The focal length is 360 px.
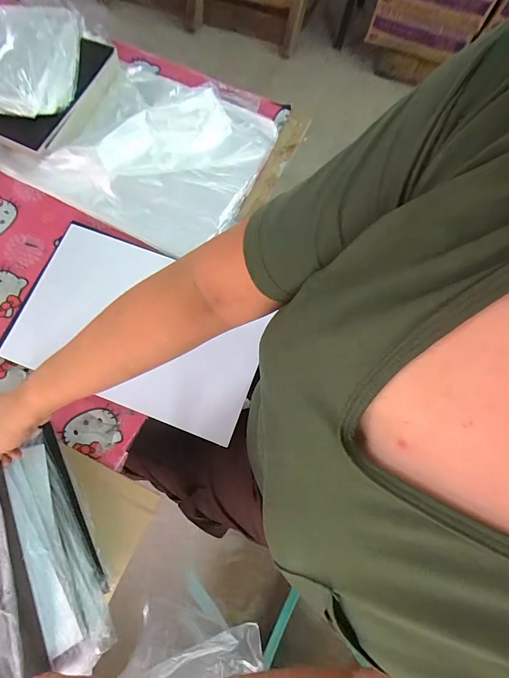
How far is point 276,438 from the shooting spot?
11.30 inches

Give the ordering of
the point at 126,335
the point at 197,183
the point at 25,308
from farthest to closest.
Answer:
the point at 197,183 > the point at 25,308 > the point at 126,335

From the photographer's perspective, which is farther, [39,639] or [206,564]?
[206,564]

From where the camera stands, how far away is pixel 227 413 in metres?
0.50

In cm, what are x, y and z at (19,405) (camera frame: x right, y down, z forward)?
(-24.4, 7.0, 33.1)

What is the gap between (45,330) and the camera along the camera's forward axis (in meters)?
0.53

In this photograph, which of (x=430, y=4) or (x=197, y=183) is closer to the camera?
(x=197, y=183)

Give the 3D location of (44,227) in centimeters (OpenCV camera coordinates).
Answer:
(-36.7, -18.7, 59.1)

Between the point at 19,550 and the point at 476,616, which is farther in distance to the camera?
the point at 19,550

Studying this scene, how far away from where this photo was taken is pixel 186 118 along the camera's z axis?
2.132 ft

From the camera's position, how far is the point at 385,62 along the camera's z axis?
5.714 feet

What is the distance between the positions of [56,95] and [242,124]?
0.32 metres

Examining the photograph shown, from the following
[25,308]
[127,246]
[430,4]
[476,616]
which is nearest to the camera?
[476,616]

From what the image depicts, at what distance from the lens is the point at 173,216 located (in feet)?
2.06

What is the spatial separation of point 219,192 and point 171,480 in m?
0.50

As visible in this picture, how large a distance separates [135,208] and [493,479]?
0.62 meters

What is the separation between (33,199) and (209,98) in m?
0.35

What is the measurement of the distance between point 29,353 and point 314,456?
0.47m

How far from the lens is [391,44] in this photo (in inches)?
67.88

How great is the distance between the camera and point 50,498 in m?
0.41

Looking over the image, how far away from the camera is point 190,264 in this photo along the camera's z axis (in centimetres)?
33.3

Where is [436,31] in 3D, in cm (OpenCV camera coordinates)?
(68.3, -118.6, 167.2)

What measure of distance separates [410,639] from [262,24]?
2260mm
